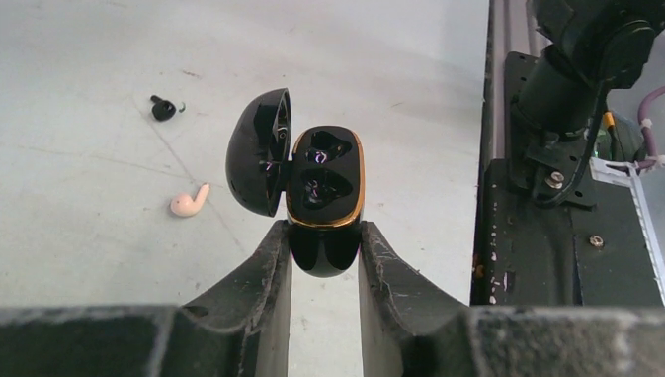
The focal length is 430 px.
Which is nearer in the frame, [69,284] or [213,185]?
[69,284]

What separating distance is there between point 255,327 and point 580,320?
1.89 inches

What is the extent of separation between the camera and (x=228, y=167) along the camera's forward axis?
0.11 m

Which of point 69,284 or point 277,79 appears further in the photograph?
point 277,79

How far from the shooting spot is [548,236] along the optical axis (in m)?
0.31

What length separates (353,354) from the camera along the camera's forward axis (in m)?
0.25

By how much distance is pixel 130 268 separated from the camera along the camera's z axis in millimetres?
262

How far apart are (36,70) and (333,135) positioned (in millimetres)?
350

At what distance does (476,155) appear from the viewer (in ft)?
1.19

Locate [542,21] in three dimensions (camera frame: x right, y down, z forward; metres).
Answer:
(0.162, -0.128, 0.319)

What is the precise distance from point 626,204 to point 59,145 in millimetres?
445

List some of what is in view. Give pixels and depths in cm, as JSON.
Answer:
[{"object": "loose black earbud", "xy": [162, 107], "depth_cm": 33.9}, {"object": "whitish earbud", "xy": [189, 202], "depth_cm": 28.8}, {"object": "charging case", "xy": [322, 189], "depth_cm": 12.4}, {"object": "black base rail", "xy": [528, 268], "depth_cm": 29.3}, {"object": "bench", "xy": [34, 30], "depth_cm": 39.6}]

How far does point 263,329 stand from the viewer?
7.3 cm

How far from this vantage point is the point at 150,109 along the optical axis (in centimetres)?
35.0

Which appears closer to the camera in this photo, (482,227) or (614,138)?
(482,227)

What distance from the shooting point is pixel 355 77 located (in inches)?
16.11

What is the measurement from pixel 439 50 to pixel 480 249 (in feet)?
0.81

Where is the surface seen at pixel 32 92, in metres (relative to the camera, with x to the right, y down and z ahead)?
(-0.246, -0.079, 0.346)
